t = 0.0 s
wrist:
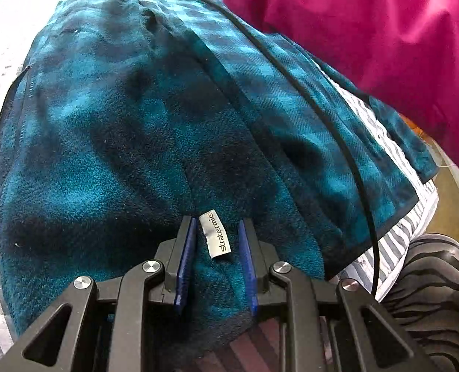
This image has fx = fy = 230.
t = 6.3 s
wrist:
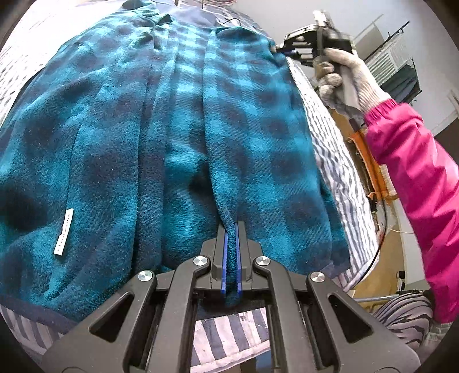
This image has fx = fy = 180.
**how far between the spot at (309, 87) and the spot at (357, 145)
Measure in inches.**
50.8

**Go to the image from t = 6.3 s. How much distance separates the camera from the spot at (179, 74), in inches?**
6.2

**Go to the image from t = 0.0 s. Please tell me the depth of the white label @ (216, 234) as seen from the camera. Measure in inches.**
4.6

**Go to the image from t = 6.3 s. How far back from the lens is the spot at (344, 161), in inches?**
11.6

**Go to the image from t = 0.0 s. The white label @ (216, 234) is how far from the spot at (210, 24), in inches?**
11.8

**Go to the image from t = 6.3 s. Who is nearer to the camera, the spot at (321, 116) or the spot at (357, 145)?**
spot at (321, 116)

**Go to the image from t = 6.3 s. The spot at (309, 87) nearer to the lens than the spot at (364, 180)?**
yep

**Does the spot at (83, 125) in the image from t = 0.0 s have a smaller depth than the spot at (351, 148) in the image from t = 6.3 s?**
yep

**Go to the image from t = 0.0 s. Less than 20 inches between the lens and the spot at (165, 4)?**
yep

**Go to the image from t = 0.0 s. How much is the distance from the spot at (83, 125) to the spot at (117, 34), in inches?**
4.6

